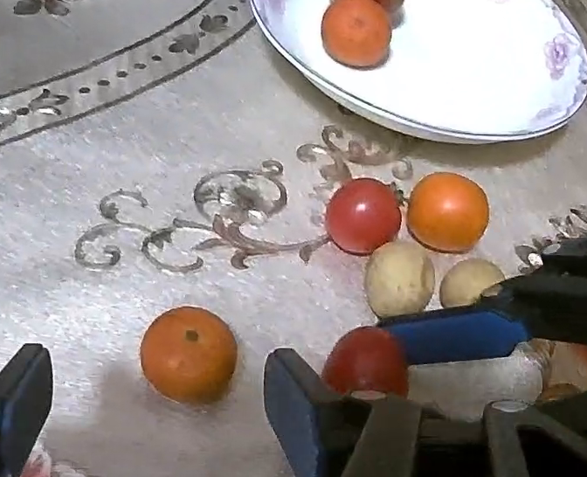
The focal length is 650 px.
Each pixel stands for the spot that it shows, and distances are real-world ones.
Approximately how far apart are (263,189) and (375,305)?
7.0cm

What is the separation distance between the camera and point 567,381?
237 mm

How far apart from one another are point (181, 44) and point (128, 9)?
41 mm

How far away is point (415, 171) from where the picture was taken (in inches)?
11.47

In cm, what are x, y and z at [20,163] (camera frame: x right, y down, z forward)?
(-11.3, -3.1, 25.2)

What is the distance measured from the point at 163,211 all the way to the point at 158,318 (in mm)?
60

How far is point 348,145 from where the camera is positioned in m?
0.29

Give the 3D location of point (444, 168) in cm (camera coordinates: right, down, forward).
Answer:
(7.0, -3.1, 29.5)

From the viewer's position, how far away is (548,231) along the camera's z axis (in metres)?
0.28

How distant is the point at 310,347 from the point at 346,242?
4.4cm

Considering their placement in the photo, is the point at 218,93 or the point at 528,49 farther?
the point at 528,49

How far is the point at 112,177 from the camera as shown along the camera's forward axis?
0.845ft

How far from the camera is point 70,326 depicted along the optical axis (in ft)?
0.70

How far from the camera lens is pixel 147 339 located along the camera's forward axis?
0.648 feet

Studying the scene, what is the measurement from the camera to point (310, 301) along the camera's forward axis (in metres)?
0.24

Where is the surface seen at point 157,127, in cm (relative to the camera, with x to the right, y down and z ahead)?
(-5.9, -4.9, 27.9)

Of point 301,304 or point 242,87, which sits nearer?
point 301,304

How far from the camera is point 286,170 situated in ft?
0.91

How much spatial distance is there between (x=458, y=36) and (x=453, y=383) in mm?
207

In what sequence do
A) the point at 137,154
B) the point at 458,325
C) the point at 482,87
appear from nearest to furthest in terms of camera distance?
the point at 458,325, the point at 137,154, the point at 482,87

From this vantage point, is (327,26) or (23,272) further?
(327,26)

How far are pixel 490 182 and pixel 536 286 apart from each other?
4.45 inches

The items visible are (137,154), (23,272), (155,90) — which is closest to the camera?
(23,272)
